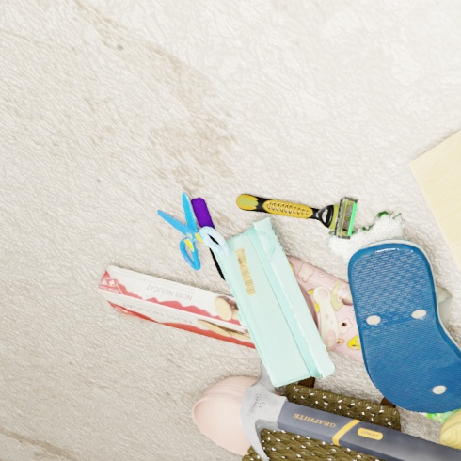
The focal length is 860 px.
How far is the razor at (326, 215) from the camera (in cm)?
93.2
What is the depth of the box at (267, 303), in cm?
98.6
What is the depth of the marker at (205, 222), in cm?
103.5
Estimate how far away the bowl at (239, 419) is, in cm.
126.1
